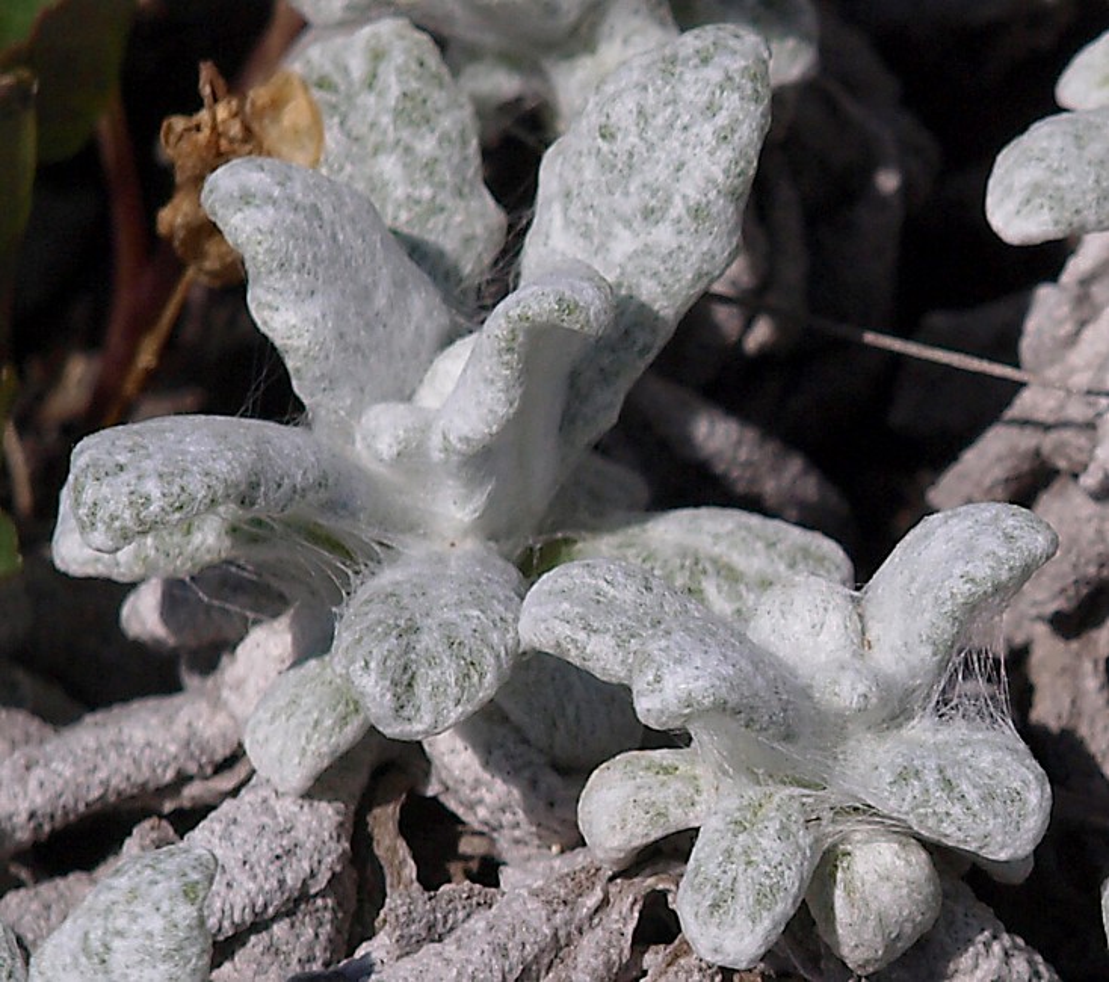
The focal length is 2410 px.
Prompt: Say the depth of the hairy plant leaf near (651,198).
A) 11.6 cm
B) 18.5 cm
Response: A

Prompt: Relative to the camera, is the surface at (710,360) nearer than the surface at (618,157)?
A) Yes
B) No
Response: B

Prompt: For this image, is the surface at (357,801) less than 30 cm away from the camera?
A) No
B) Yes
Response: B

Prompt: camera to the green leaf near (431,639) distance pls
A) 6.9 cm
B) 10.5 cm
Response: B

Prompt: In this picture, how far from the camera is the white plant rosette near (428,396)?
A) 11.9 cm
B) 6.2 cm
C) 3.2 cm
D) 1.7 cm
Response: A

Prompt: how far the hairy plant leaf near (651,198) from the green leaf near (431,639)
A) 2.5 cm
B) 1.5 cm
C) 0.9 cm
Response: A

